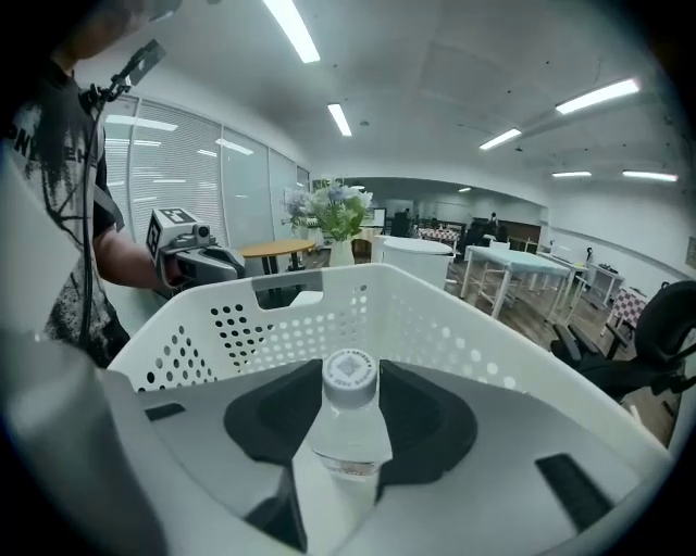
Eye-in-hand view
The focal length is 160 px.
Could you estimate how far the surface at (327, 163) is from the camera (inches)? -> The surface at (327, 163) sits about 162.6 inches away.
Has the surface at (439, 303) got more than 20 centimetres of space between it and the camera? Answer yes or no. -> no
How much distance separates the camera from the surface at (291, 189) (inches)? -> Looks like 133.3 inches.
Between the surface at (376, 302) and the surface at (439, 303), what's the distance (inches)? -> ~3.7 inches
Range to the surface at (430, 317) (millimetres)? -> Approximately 150 millimetres.
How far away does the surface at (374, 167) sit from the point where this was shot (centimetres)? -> Roughly 400.1 centimetres from the viewpoint.
